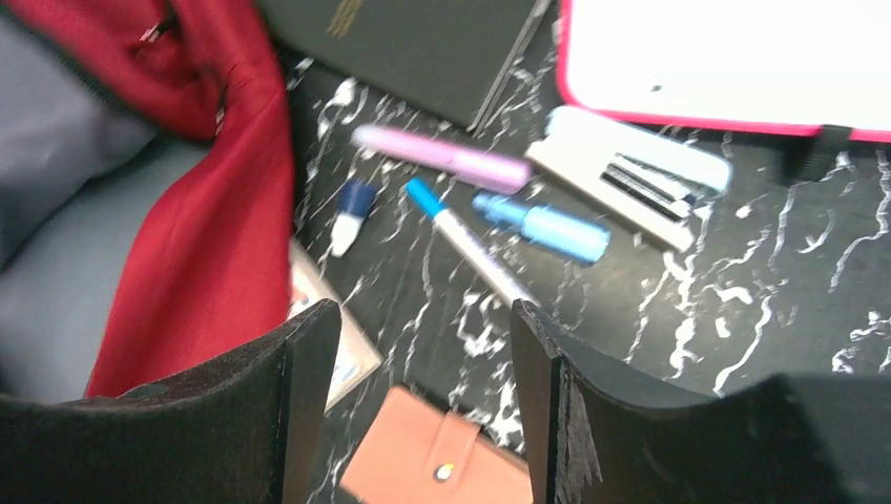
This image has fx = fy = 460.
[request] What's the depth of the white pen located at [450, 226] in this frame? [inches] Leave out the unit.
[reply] 12
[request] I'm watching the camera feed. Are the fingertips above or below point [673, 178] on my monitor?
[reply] below
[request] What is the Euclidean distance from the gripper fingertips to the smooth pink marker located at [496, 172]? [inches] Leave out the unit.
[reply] 6
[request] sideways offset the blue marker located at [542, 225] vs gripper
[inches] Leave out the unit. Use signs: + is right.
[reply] +3
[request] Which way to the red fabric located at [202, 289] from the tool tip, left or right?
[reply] left
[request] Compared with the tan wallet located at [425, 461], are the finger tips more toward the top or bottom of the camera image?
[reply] top
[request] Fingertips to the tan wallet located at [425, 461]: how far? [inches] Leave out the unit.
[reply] 7
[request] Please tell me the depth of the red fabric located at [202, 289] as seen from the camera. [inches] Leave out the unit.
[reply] 10
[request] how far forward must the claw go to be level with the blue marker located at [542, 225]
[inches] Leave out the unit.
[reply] 4
